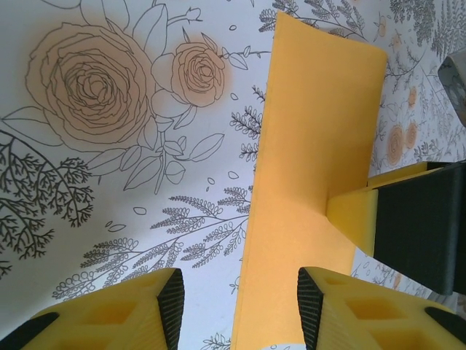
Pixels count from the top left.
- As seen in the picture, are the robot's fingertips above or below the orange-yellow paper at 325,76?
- below
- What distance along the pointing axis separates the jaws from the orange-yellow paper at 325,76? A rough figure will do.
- 0.11 metres
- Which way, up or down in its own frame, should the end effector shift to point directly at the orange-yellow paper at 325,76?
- up
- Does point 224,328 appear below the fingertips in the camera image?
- yes
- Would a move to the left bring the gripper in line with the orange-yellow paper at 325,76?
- no
